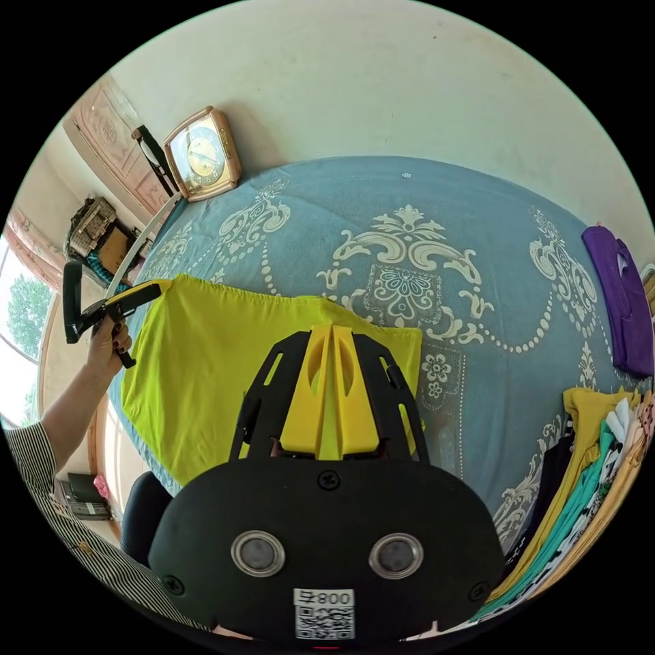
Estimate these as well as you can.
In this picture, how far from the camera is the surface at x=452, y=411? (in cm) About 17.1 centimetres from the camera.
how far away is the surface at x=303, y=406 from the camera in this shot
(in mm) The surface at x=303, y=406 sits about 71 millimetres away.
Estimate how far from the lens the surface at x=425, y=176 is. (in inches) Roughly 12.0 inches.
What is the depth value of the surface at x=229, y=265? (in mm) Approximately 341 millimetres.
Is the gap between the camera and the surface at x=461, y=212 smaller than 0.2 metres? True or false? False
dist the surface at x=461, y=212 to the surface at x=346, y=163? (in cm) Close to 32.1 centimetres.
